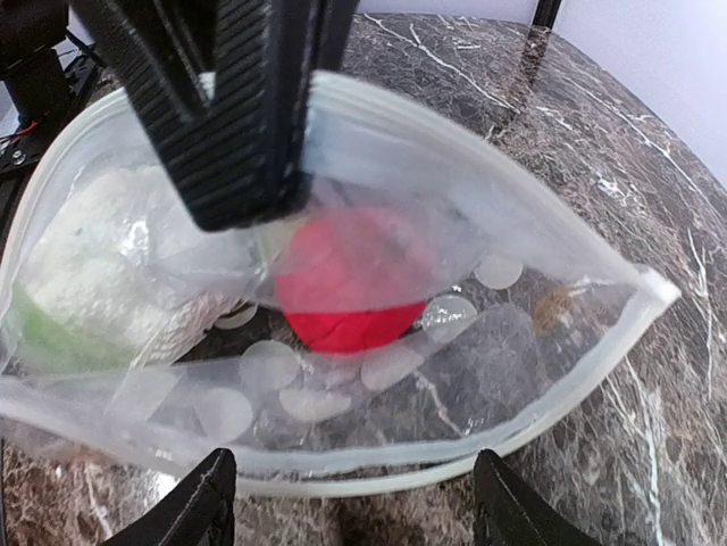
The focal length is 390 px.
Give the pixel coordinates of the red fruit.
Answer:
(340, 296)

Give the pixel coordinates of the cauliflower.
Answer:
(102, 261)

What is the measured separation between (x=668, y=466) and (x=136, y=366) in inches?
11.33

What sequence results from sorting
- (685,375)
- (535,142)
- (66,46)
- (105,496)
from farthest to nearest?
(66,46) > (535,142) > (685,375) > (105,496)

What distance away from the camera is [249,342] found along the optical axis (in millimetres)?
180

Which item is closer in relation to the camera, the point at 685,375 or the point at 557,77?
the point at 685,375

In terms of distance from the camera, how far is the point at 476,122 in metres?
0.31

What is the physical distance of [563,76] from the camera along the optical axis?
0.41 meters

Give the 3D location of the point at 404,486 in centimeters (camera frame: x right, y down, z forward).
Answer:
(2.3, 9.2, 15.1)

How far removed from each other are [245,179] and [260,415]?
13.5 centimetres

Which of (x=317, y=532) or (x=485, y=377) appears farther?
(x=485, y=377)

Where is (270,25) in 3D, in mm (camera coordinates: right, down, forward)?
(-10, -29, 39)

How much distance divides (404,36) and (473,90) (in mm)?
144

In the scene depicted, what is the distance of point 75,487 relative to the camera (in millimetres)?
134

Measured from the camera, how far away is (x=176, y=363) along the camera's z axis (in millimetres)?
166

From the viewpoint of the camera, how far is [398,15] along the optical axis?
0.48 meters

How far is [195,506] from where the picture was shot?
0.07 metres

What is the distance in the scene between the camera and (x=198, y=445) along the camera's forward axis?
0.470ft

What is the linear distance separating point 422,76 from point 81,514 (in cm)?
43.5
